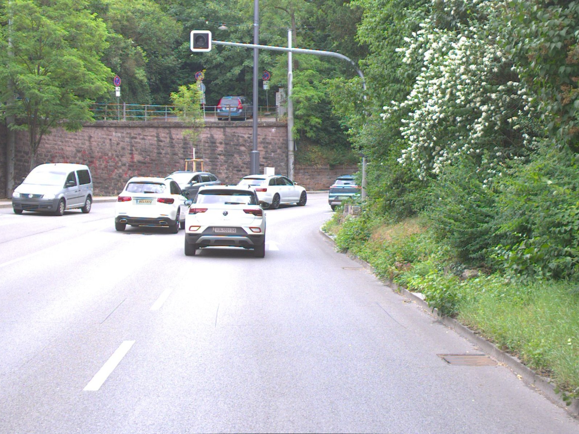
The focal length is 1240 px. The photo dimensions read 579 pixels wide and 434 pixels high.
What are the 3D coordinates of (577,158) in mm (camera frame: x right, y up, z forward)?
(3610, 731, 15556)

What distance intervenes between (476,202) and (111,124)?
45.8 m

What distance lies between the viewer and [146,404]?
898 centimetres

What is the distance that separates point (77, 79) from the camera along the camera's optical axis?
2252 inches

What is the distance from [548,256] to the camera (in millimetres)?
14166

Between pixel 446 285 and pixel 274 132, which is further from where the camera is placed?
pixel 274 132

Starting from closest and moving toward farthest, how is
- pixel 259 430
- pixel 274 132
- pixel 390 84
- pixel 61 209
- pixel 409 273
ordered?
pixel 259 430
pixel 409 273
pixel 390 84
pixel 61 209
pixel 274 132

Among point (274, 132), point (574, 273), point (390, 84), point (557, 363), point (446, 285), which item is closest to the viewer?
point (557, 363)

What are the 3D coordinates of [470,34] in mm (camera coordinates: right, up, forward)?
(3165, 3171, 21727)

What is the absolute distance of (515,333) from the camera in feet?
37.8

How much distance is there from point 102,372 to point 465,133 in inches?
474

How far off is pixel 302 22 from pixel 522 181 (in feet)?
194

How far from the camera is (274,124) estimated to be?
71546 millimetres

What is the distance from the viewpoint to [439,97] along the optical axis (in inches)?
841

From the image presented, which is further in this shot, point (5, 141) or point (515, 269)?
point (5, 141)

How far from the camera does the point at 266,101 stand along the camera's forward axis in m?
69.7

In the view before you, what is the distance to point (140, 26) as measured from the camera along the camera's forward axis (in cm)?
7689

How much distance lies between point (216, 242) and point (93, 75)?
28604 mm

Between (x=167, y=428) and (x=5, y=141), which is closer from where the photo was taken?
(x=167, y=428)

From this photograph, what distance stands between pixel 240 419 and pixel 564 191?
22.2 feet

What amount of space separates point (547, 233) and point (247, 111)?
65.0m

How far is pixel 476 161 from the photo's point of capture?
18.9 meters

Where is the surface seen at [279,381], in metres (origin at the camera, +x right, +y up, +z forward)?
(-0.08, -1.35, 10.25)
